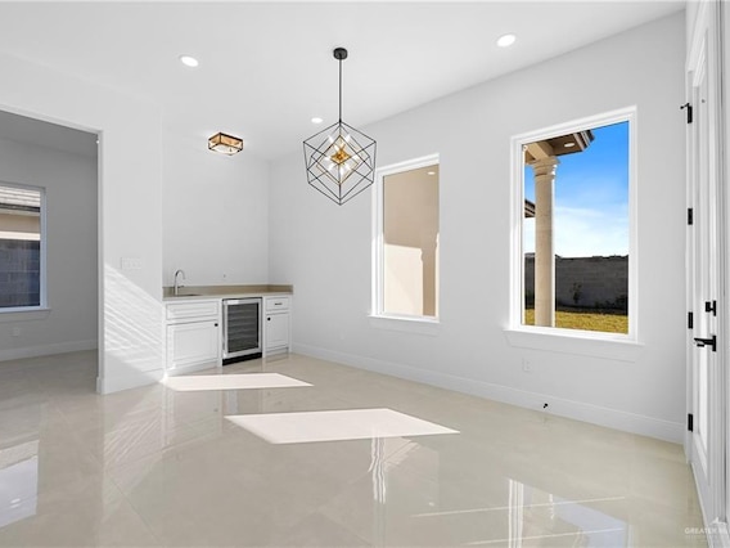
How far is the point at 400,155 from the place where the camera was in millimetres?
4375

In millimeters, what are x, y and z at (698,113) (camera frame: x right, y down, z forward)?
(1940, -934, 2346)

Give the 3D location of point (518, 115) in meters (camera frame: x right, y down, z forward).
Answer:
(1.35, -1.40, 3.47)

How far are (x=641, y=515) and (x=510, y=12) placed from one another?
308 cm

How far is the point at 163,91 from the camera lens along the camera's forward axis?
3.78 metres

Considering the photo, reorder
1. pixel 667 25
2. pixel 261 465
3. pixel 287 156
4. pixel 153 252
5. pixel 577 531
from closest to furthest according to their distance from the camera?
pixel 577 531 → pixel 261 465 → pixel 667 25 → pixel 153 252 → pixel 287 156

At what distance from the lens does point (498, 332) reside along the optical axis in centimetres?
359

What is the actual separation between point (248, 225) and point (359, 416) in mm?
3732

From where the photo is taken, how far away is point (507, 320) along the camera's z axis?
3544 mm

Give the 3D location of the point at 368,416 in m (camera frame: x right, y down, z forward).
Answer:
(0.02, 1.18, 3.20)

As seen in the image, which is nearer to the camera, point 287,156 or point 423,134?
point 423,134

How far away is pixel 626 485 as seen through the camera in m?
2.19

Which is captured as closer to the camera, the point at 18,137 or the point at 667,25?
the point at 667,25

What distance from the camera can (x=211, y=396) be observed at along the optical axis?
11.9 feet

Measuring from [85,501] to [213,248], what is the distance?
13.0ft

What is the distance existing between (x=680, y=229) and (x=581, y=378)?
1.27 meters

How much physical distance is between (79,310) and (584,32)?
6986 millimetres

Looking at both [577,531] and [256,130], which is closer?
[577,531]

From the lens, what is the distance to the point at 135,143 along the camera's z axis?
389cm

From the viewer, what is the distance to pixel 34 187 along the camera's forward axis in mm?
5203

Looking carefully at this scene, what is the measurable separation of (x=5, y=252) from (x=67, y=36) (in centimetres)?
380

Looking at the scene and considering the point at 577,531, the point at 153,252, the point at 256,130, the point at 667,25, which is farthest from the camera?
the point at 256,130

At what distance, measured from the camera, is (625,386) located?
292cm
